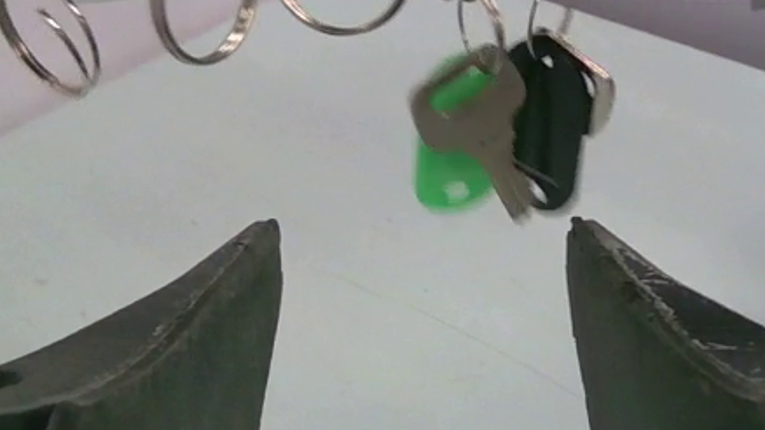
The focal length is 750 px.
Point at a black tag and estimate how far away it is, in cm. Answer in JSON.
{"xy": [554, 117], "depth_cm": 15.7}
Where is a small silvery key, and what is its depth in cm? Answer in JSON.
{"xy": [472, 131], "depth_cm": 15.8}
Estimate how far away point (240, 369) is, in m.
0.11
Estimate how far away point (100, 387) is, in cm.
7.0
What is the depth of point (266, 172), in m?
0.63
